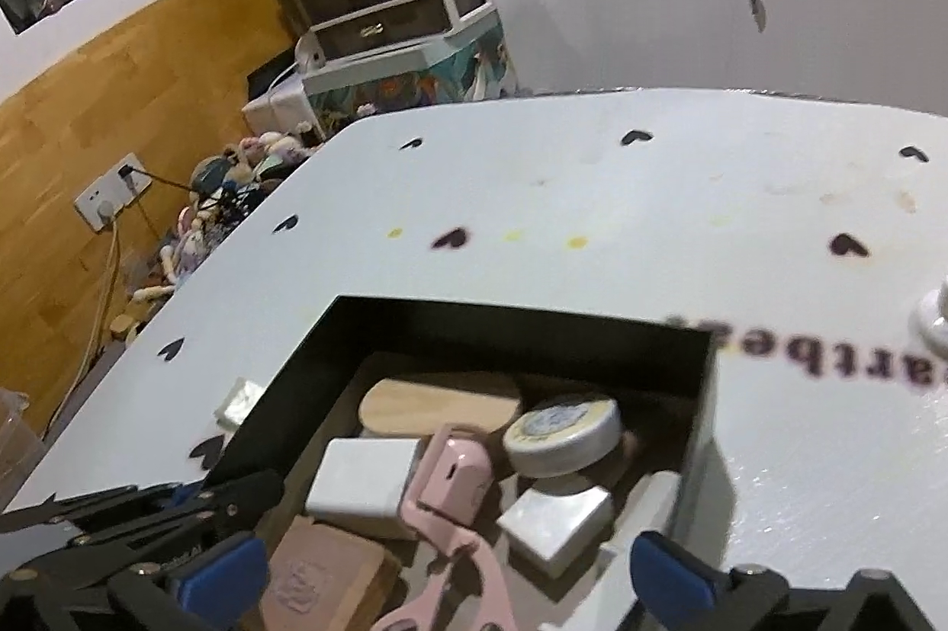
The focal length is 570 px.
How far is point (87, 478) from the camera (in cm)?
38.8
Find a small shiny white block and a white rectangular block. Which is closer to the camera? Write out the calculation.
Small shiny white block: pixel (556, 524), depth ≈ 22.4 cm
White rectangular block: pixel (365, 484), depth ≈ 26.0 cm
Comparison: 22.4 < 26.0
Answer: small shiny white block
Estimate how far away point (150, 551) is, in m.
0.175
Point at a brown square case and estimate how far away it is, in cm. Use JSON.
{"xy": [318, 594], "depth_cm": 23.5}
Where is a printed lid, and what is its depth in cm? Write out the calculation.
Pixel: (563, 434)
Edges: (507, 455), (621, 422)
Span in the image = √((621 - 507)² + (455 - 422)²) = 119 px
True span ≈ 5.0 cm
Depth = focal length × true span / span in the image = 570 × 5.0 / 119 = 23.9 cm
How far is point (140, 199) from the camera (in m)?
1.012
